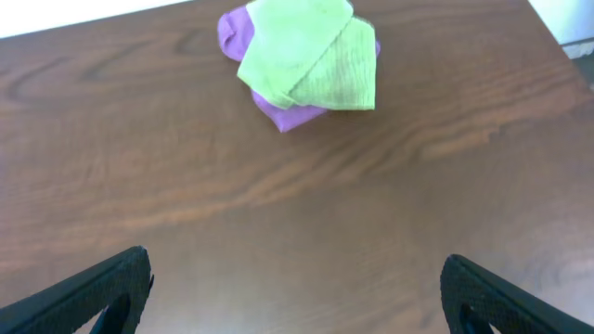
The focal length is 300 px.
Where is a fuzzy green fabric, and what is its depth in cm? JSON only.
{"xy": [308, 64], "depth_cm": 38.8}
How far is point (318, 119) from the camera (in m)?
0.401
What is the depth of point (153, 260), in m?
0.343
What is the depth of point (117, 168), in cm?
37.9
